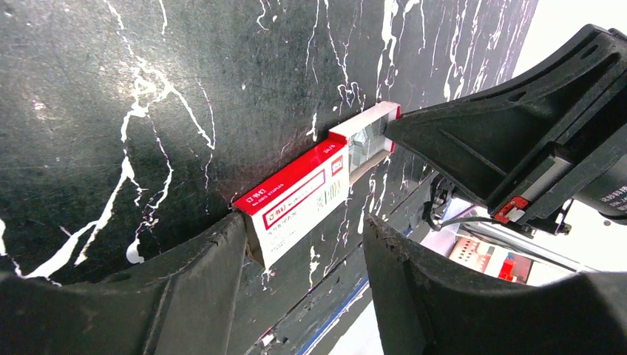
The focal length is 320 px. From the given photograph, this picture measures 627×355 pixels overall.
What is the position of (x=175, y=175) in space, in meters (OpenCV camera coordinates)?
(-0.048, -0.002, 0.116)

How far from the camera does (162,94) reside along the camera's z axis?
10.1 centimetres

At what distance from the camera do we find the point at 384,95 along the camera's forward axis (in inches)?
8.72

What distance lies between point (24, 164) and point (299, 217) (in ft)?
0.359

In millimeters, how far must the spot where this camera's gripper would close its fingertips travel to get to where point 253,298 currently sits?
69

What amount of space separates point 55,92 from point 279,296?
16.8cm

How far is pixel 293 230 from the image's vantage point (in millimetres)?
162

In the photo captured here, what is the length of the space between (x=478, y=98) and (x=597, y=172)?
0.071m

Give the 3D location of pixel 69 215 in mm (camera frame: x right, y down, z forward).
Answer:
(-70, 10, 93)

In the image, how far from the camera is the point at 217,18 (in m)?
0.106

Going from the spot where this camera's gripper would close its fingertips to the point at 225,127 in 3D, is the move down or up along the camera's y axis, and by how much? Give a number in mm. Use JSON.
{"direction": "up", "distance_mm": 38}

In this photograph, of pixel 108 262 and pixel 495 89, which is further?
pixel 495 89

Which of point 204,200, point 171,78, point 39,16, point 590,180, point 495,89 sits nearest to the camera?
point 39,16

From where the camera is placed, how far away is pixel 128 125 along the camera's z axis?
0.317 ft

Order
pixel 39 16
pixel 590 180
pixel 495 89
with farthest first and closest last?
pixel 495 89 → pixel 590 180 → pixel 39 16

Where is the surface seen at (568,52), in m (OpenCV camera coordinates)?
(0.137, -0.067, 0.165)

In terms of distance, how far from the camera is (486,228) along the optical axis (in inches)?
28.57

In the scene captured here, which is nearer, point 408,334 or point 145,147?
point 408,334

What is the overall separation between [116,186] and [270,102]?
2.74 inches

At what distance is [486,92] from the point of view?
194mm

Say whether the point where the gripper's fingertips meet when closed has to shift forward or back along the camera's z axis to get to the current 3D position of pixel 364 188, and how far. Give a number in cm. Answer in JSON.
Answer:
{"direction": "forward", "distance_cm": 10.2}

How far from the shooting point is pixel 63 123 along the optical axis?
0.084 m

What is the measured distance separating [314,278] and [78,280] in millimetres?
165

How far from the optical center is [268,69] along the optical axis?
13.2 centimetres

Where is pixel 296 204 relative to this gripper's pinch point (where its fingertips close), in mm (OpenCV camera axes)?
(-3, -6, 8)

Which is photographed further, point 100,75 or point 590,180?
point 590,180

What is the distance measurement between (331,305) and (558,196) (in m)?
0.198
